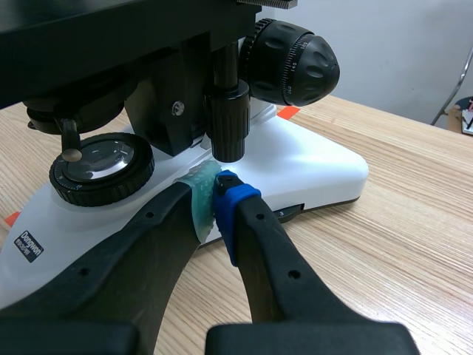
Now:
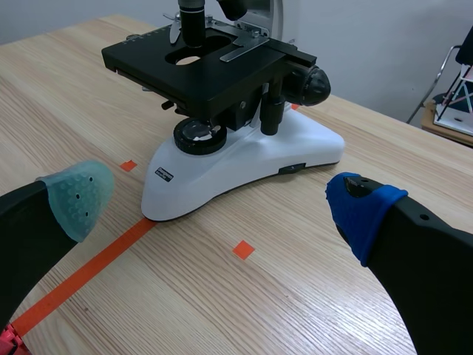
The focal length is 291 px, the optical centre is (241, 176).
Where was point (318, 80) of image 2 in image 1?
[314, 53]
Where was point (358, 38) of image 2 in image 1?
[363, 41]
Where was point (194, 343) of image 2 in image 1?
out of view
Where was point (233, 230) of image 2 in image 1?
[170, 344]
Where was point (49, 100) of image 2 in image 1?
out of view
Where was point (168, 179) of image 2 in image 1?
[33, 256]
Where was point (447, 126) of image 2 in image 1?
out of view
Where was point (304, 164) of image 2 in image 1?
[302, 206]
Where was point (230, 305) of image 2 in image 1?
out of view
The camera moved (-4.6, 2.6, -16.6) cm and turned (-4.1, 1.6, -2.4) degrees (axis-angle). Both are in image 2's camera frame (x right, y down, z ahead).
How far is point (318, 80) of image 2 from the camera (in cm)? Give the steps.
Same point in image 1: (314, 53)
Lens distortion: small
Without the rotation = (314, 53) rotated by (4.1, -1.6, 2.4) degrees = (313, 32)
Parallax in y = 32 - 80 = -48 px
Pixels from centre = 32 - 176 = -144 px
Depth = (focal length × move down - pixels from centre × move ahead) / parallax = (291 × 2.6 - (-144) × (-16.6)) / (-48) = (756.6 - 2390.4) / (-48) = -1633.8 / (-48) = 34.0 cm
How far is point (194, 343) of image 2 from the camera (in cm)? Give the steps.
Same point in image 1: out of view, so can't triangulate
Depth ≈ 27.1 cm
